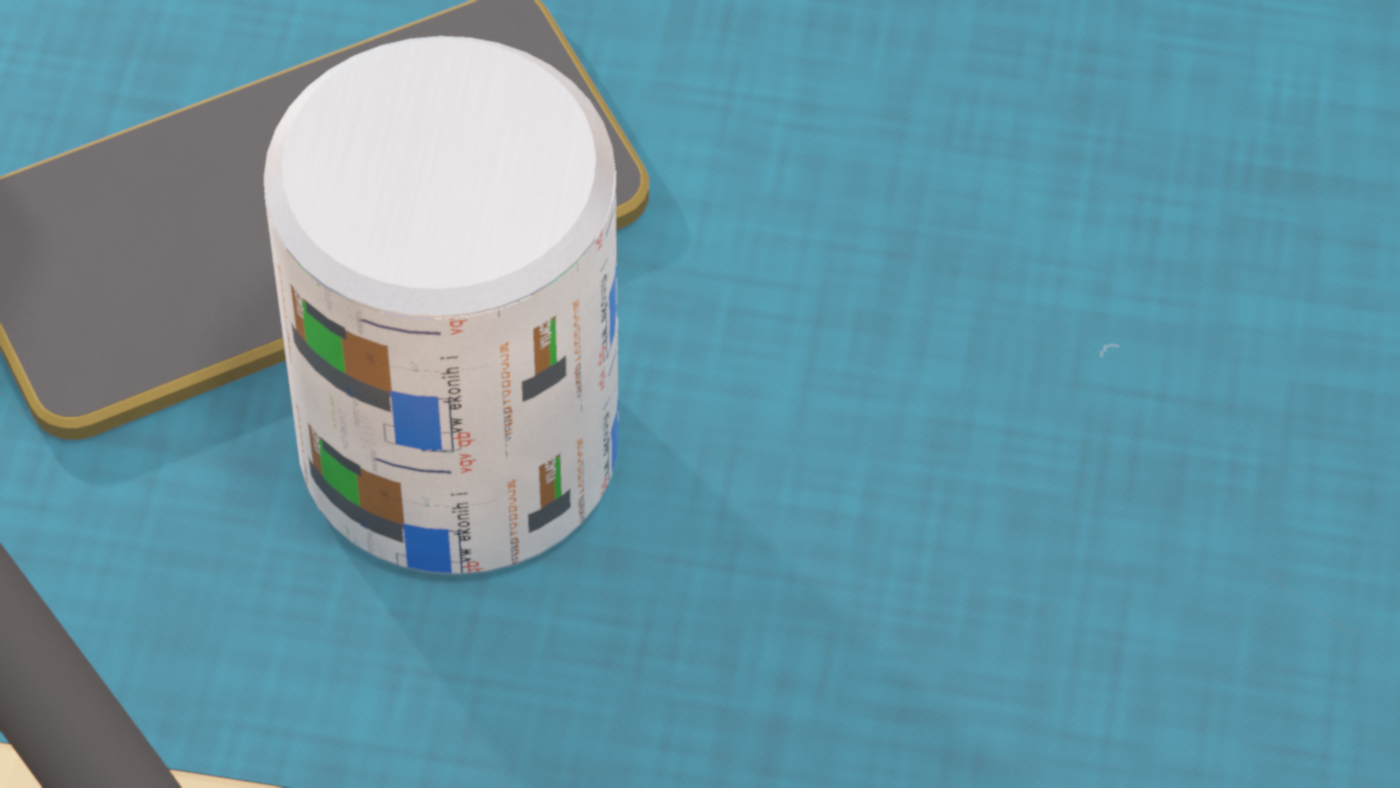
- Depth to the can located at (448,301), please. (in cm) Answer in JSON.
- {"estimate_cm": 83.9}
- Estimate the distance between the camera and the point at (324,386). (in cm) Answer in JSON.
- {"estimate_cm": 87.9}
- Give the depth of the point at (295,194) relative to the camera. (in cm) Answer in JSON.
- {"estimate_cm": 85.1}
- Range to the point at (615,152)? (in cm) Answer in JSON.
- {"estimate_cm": 98.7}
